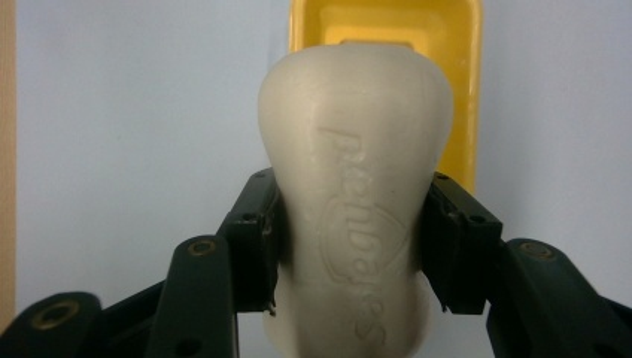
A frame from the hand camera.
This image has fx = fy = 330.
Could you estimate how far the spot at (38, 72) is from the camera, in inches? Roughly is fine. 7 in
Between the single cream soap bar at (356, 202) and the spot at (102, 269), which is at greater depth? the spot at (102, 269)
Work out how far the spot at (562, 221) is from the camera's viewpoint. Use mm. 198 mm
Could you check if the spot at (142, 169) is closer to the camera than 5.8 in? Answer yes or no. no
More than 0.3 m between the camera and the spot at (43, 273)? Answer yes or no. no
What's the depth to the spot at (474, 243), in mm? 71 mm
